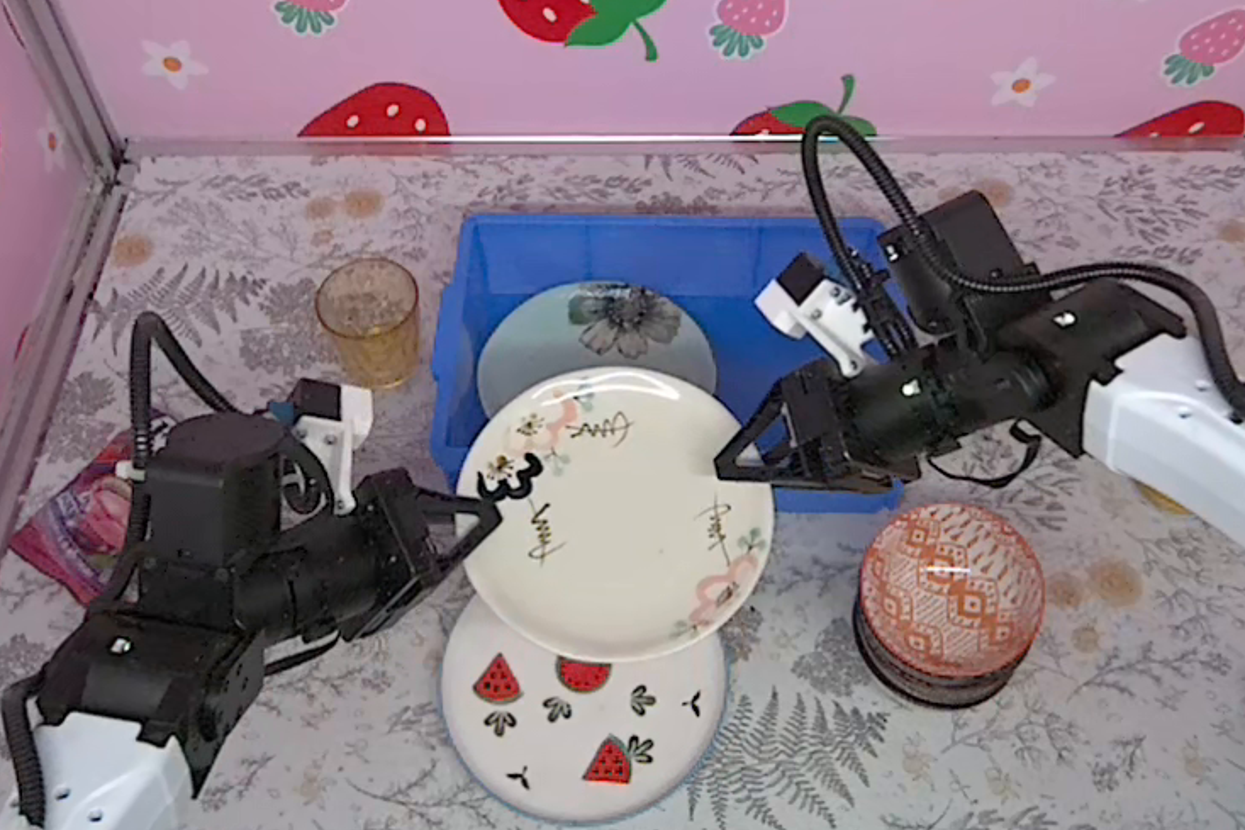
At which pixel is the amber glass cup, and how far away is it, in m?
(374, 325), 0.977 m
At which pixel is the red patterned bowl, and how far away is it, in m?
(950, 591), 0.861 m
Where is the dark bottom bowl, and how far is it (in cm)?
(942, 691), 80.9 cm
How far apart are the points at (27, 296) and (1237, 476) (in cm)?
105.2
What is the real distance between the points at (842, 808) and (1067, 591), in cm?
24.6
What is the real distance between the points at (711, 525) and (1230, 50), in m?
0.768
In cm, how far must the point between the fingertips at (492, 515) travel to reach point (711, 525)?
13.8
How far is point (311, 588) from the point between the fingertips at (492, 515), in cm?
14.6
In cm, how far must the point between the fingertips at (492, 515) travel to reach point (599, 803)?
22.3
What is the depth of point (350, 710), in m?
0.890
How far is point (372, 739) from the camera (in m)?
0.875
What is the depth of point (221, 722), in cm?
57.2
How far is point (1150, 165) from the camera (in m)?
1.238
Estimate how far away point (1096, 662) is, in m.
0.907
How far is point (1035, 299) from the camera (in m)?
0.673
